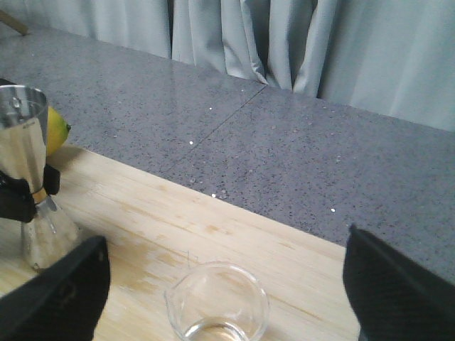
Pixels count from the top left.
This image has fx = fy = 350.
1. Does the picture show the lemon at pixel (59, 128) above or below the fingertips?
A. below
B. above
B
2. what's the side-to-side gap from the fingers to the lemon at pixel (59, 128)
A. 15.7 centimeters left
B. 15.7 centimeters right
A
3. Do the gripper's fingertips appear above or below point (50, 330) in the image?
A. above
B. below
A
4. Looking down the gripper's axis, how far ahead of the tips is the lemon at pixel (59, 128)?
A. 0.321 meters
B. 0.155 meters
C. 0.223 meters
C
